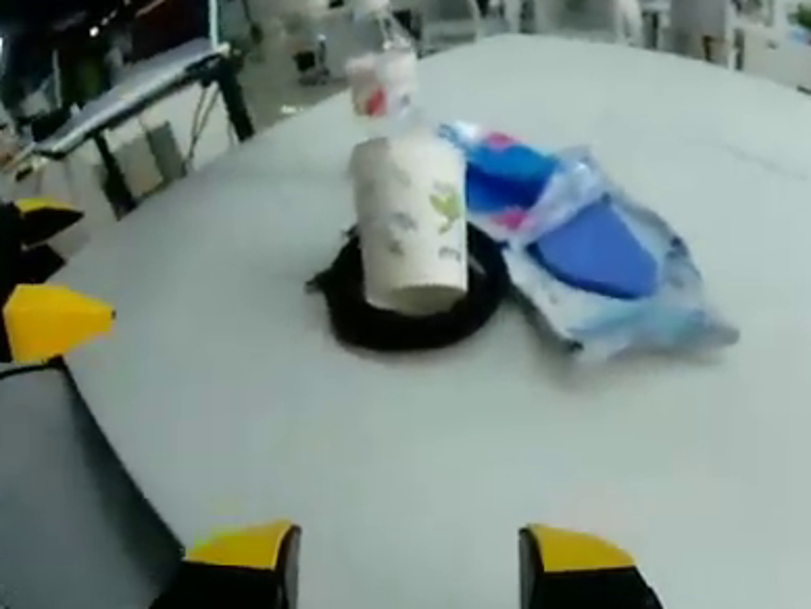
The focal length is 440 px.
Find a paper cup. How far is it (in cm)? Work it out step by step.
Location: (407, 174)
Opposite edges: (406, 136), (412, 313)
Span in the image = √((412 - 406)² + (313 - 136)²) = 177 px
Physical span ≈ 9.4 cm
Distance = focal length · physical span / span in the image = 440 · 9.4 / 177 = 23.4 cm
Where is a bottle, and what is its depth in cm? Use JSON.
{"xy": [384, 67], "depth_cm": 31.0}
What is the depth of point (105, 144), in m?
1.153
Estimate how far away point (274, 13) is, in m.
3.597
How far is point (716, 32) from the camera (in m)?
1.631
